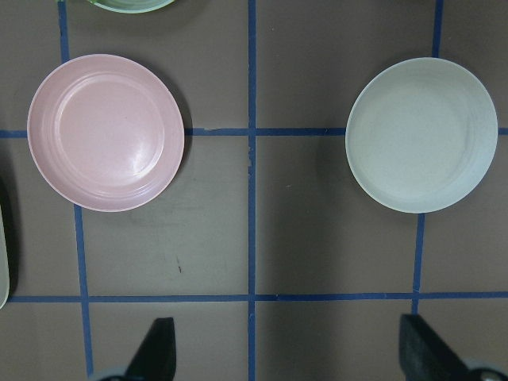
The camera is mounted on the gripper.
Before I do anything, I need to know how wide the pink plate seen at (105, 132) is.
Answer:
20.1cm
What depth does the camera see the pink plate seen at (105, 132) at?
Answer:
49.3cm
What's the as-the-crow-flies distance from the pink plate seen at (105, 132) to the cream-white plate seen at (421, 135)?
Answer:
42.5cm
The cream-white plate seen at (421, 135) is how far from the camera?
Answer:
49.9cm
